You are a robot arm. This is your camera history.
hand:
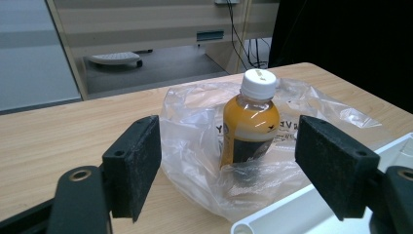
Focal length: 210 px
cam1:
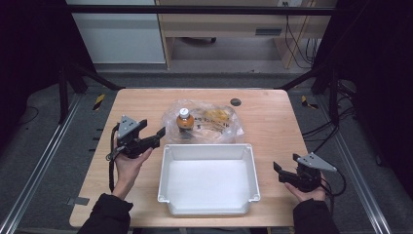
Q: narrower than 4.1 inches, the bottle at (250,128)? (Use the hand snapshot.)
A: yes
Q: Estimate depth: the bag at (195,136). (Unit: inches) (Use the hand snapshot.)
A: approx. 9.7 inches
